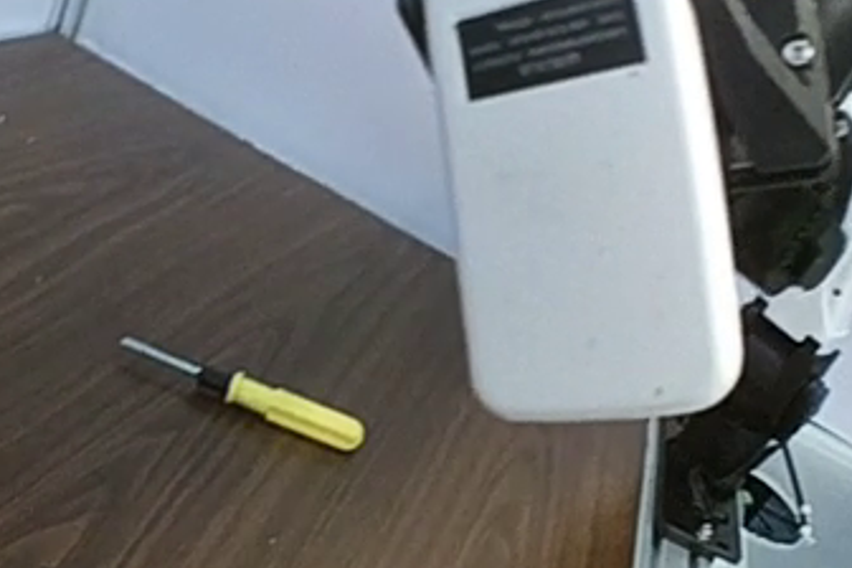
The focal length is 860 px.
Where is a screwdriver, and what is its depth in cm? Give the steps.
Pixel: (313, 419)
Edges: (123, 343), (360, 440)
Apparent size = √((360 - 123)² + (440 - 343)²) = 256 px
True size ≈ 14.8 cm
Depth = focal length · true size / apparent size = 860 · 14.8 / 256 = 49.7 cm
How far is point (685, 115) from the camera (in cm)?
14.7
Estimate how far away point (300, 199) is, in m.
0.76
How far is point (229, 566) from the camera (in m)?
0.36
